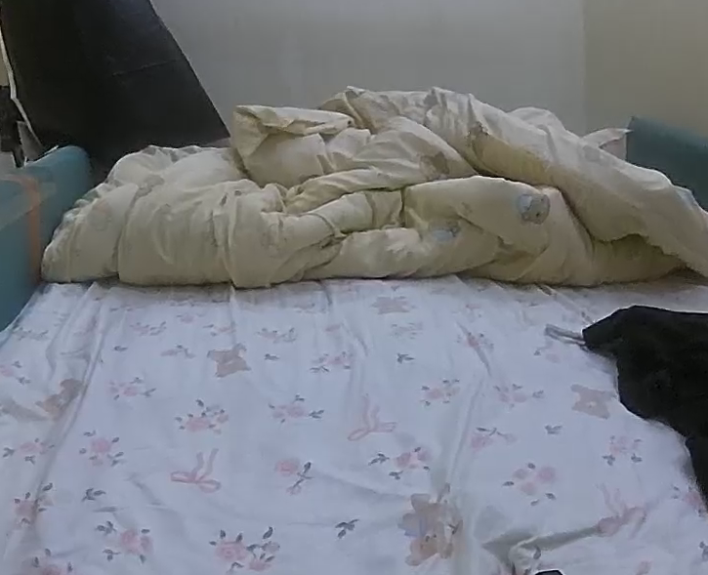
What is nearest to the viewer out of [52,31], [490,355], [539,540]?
[539,540]

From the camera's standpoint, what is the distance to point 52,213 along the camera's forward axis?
99.5 cm

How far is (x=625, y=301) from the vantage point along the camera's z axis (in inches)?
33.68

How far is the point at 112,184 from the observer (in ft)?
3.743

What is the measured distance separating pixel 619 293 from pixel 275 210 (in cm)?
55.8

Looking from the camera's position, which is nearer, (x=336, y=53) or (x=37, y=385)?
(x=37, y=385)

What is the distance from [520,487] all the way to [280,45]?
1.496 m

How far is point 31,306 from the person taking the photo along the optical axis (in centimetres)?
81.5

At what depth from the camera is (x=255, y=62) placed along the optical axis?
5.394 feet

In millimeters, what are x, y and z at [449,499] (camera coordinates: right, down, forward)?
(81, 169, 464)

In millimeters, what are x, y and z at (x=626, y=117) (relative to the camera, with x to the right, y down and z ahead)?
(838, -550, 1669)

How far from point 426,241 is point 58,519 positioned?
0.676 meters

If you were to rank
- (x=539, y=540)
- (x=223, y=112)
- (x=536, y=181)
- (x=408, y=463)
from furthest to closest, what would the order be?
1. (x=223, y=112)
2. (x=536, y=181)
3. (x=408, y=463)
4. (x=539, y=540)

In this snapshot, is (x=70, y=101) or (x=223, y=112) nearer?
(x=70, y=101)

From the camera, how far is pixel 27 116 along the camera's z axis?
4.099ft

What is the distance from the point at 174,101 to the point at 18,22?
42.4cm

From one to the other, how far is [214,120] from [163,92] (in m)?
0.166

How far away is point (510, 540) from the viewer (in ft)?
1.352

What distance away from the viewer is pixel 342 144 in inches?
43.74

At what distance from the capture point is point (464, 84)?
1.776 metres

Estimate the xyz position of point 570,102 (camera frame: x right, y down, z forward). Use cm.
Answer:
(72.1, -63.1, 184.5)

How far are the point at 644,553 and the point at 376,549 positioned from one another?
211mm

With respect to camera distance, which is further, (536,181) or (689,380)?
(536,181)
